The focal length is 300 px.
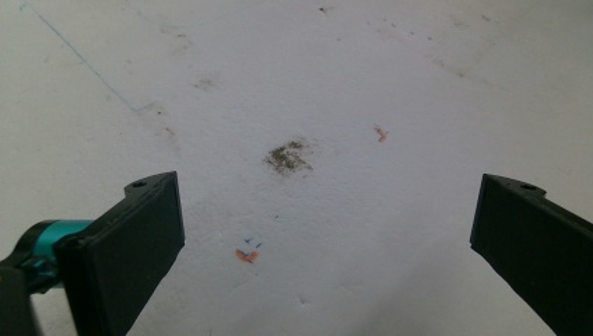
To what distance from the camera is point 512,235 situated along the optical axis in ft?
0.26

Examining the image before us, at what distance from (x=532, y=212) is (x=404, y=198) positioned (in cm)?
7.7

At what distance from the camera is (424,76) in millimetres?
211

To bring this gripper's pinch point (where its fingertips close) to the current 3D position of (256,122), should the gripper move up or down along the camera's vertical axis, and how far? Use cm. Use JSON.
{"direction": "up", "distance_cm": 3.3}

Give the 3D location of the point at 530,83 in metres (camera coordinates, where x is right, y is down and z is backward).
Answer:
(0.169, -0.061, -0.217)

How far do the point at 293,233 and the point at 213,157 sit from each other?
0.187 feet

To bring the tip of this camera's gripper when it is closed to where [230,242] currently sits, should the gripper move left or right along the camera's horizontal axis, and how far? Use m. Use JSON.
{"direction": "left", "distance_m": 0.038}

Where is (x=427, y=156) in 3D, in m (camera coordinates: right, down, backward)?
(0.072, -0.007, -0.168)

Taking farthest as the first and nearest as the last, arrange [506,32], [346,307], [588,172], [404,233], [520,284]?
[506,32] > [588,172] > [404,233] > [346,307] > [520,284]

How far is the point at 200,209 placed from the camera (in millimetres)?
138

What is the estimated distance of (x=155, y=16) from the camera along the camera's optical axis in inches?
8.92

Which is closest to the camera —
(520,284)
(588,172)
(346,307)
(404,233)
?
(520,284)

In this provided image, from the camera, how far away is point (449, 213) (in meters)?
0.15

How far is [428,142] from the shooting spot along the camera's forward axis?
174 mm

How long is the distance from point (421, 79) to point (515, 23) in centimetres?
14.4

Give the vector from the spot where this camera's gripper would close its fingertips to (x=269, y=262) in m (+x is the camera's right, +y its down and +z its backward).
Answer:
(-0.021, 0.032, -0.013)

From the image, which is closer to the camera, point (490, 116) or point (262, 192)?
point (262, 192)

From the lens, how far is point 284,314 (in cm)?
11.6

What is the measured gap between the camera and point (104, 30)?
0.690 ft

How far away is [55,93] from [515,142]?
27.1cm

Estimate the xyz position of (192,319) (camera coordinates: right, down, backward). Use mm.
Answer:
(-39, 56, -112)

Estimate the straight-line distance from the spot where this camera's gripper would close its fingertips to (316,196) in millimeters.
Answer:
34

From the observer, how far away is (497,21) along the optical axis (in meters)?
0.27

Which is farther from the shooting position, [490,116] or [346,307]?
[490,116]

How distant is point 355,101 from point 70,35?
0.20 metres

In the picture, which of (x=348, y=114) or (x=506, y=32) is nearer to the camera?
(x=348, y=114)

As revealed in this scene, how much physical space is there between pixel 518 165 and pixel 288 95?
0.452 feet
